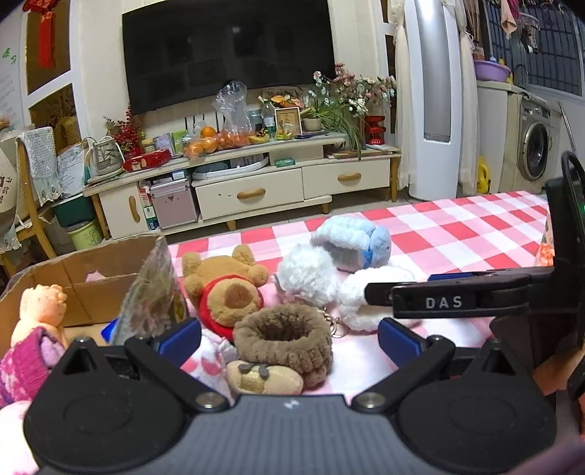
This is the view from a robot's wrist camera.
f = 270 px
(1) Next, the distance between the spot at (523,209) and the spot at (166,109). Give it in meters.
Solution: about 1.60 m
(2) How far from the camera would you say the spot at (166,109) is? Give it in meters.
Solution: about 1.22 m
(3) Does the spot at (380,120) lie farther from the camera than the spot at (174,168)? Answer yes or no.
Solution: yes
